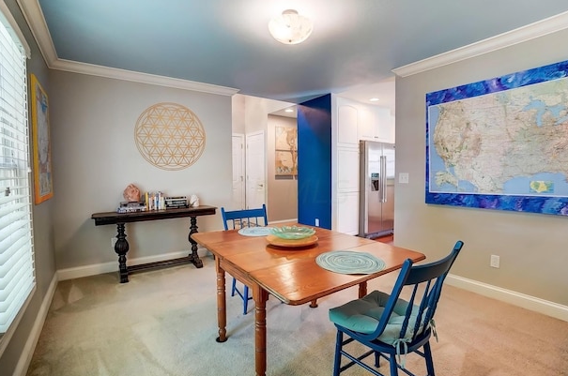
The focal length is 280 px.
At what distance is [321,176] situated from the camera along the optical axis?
457 centimetres

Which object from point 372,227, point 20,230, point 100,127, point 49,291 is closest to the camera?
point 20,230

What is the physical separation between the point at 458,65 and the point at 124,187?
384 cm

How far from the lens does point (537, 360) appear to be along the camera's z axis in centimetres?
169

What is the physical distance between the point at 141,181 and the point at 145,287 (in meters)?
1.29

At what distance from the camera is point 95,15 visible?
2.12 metres

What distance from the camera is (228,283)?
2.95 meters

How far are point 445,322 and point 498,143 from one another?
159cm

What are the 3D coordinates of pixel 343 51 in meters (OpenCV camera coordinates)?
(0.57, -1.31, 2.71)

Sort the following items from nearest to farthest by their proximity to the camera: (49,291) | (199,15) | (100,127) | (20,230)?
(20,230) → (199,15) → (49,291) → (100,127)

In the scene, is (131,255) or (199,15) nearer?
(199,15)

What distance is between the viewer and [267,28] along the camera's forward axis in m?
2.28

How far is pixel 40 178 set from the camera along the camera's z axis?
7.66 ft

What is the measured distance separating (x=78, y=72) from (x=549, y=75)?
14.4ft

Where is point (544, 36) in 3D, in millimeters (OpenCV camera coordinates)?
(2067, -1207, 2221)

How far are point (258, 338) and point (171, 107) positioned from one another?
10.2ft

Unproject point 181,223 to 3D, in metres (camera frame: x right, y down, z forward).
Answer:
(-1.35, 0.47, 3.76)

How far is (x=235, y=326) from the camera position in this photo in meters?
2.10

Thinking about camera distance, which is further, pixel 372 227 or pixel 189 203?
pixel 372 227

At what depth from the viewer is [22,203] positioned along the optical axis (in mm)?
1797

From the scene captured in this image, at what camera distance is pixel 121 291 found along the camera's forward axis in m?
2.79

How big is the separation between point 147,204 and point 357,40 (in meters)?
2.84

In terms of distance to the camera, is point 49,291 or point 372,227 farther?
point 372,227
